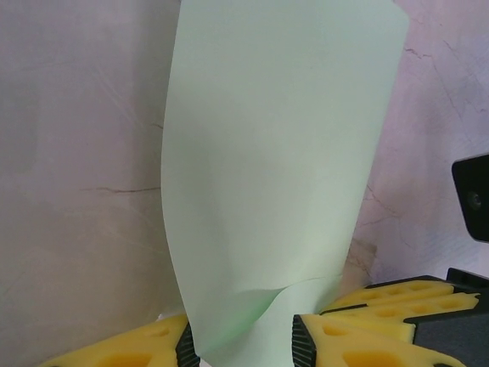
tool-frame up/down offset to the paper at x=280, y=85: 0.060 m up
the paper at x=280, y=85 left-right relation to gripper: right
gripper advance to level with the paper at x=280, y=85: 0.047 m
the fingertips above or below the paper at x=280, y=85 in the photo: below
